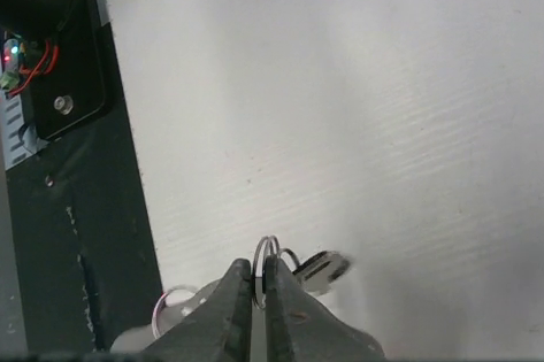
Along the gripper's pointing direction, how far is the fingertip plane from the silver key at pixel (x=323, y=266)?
5.7 centimeters
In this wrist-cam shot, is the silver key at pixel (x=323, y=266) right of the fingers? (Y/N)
Y
